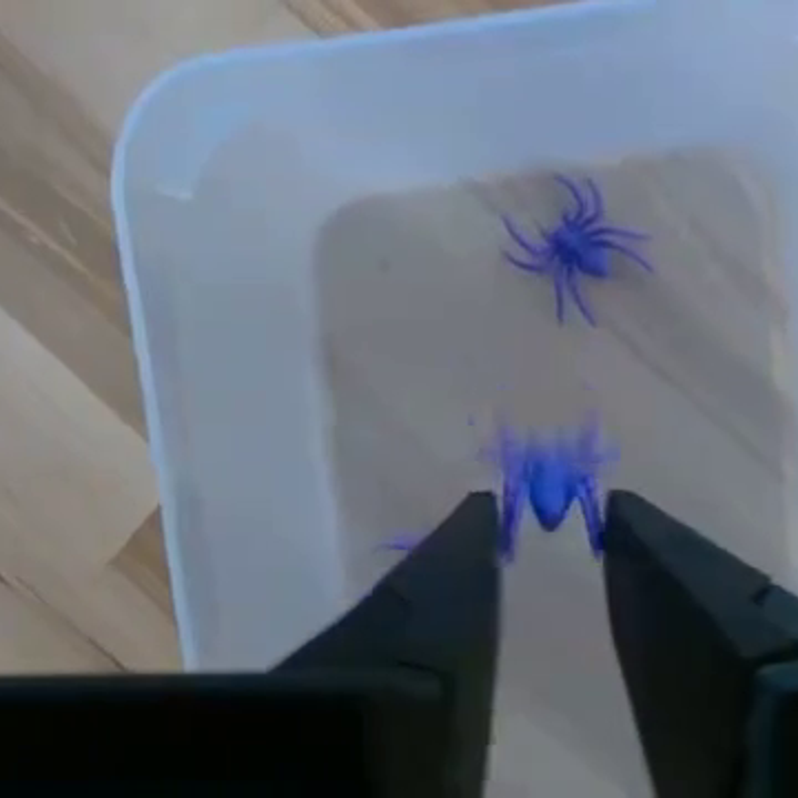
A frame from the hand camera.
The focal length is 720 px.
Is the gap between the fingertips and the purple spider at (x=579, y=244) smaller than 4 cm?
No
